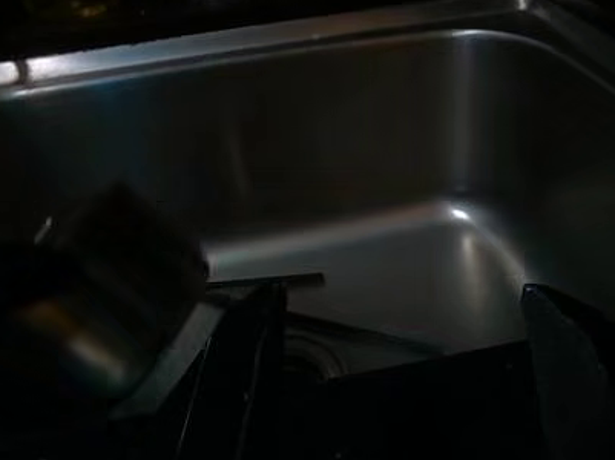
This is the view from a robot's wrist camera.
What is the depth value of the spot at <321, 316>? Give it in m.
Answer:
Roughly 0.534m
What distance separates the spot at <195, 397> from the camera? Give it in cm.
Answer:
Roughly 8.0cm
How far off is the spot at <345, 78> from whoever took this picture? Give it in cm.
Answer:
Roughly 50.7cm
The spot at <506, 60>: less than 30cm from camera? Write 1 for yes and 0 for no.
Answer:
0
